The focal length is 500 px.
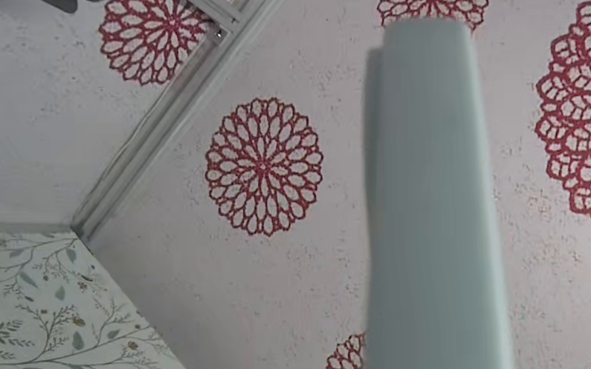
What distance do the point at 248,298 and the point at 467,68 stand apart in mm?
800

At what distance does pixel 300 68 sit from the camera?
0.832 meters

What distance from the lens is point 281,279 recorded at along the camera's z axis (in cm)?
81.7

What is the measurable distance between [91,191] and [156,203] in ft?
0.346

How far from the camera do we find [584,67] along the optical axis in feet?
2.097

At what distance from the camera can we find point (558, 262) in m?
0.631

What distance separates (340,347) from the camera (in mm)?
764

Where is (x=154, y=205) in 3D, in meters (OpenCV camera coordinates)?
(-0.225, 0.037, 0.929)

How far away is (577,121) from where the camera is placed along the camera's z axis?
25.07 inches

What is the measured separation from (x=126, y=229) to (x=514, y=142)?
66.4 cm

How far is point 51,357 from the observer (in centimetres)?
66.6

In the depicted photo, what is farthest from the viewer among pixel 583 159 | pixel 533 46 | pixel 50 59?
pixel 50 59

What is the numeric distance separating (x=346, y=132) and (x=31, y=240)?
470mm

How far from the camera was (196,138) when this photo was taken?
0.905 metres

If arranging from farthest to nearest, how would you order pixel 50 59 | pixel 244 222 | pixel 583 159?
1. pixel 244 222
2. pixel 50 59
3. pixel 583 159

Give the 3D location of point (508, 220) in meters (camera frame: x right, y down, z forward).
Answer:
(0.301, 0.048, 0.668)

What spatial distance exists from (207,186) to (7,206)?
271 mm

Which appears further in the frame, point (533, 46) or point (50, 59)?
point (50, 59)

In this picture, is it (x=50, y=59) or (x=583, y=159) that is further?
(x=50, y=59)

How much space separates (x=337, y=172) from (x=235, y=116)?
19.8 cm

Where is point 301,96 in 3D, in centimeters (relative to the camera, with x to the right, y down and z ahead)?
(1.5, -12.8, 82.8)

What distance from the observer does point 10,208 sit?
85.6cm
